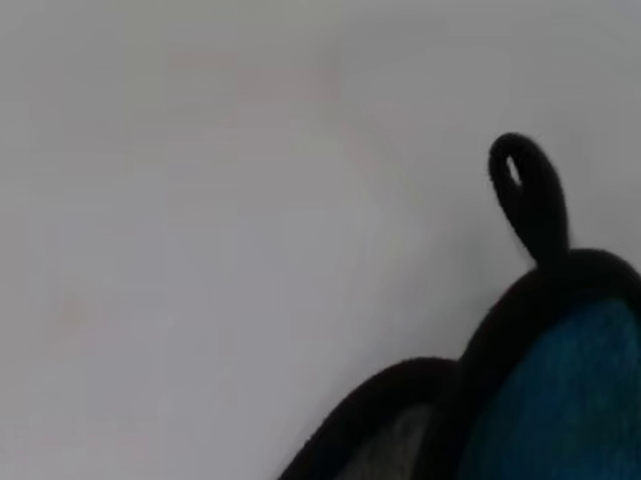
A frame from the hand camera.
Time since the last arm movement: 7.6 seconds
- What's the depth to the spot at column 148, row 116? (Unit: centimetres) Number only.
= 22.9
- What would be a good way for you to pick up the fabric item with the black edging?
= Pinch it by its loop.
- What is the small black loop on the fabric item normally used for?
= It is normally used to hang the item on a hook.
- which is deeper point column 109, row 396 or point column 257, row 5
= point column 257, row 5
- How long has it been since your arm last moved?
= It has been 7.6 seconds since my arm last moved.
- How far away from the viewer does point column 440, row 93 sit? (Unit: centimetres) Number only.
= 23.2
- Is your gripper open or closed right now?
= I can't tell, because my gripper isn't clearly visible in this view.
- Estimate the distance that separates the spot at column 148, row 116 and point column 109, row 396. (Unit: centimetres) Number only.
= 6.6
